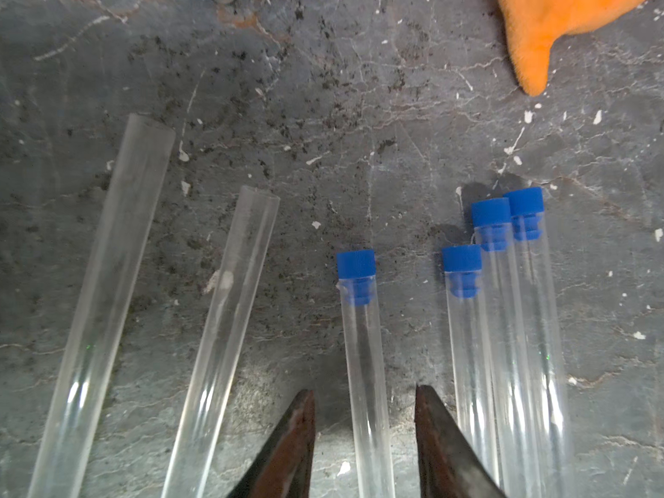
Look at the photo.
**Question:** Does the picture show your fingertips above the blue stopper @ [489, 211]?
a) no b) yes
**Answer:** a

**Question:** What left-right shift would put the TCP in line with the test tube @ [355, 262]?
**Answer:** 0.4 centimetres left.

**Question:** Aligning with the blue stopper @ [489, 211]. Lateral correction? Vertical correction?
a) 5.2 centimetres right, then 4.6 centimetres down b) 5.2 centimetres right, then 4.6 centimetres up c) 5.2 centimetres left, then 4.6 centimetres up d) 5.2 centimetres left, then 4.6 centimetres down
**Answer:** b

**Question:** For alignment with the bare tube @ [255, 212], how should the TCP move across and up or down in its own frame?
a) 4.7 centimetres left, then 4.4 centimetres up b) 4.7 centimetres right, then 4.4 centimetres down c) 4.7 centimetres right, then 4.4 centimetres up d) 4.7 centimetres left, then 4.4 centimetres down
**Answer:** a

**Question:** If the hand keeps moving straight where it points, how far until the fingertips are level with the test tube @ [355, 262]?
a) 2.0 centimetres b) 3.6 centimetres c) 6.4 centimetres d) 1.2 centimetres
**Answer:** b

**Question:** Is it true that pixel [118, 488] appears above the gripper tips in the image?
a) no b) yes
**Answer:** a

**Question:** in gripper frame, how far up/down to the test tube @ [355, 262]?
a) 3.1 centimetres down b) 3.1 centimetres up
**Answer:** b

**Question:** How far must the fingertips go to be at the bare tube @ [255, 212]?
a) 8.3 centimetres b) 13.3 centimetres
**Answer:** a

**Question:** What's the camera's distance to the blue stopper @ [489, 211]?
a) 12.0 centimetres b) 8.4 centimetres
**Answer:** a

